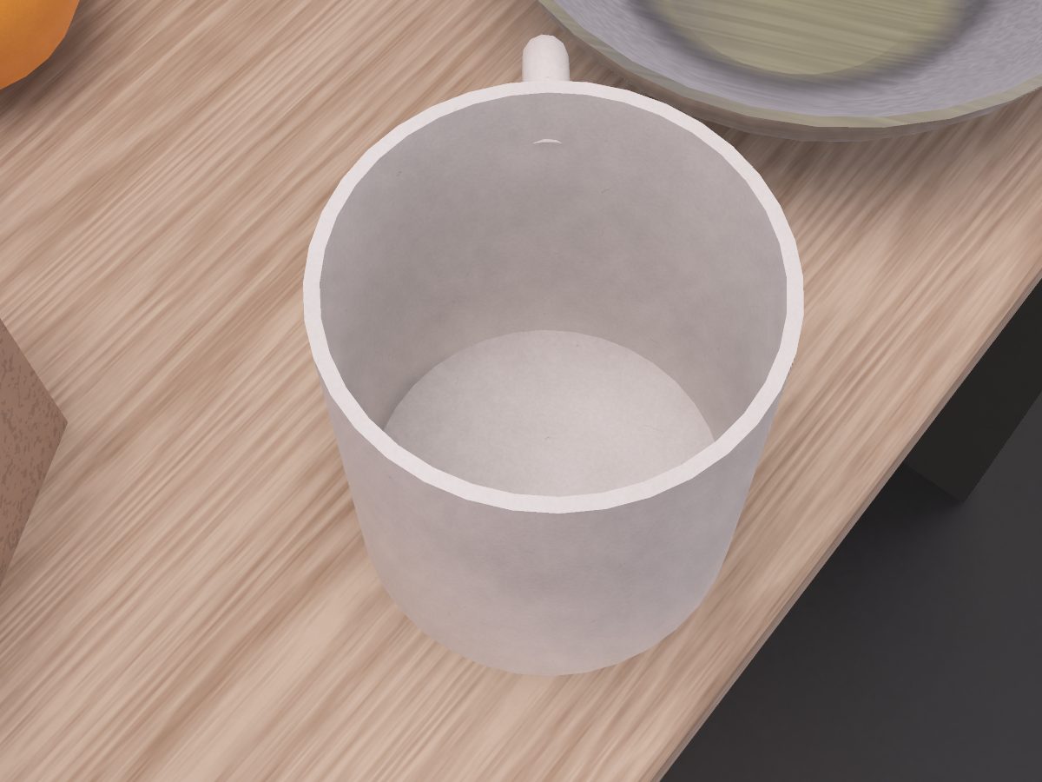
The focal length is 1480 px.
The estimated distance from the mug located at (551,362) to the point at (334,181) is 0.08 metres.
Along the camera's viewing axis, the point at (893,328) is 0.38 metres out.
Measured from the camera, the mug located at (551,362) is 0.37 metres away.
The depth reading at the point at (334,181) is 0.40 metres.
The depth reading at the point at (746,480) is 0.29 metres.
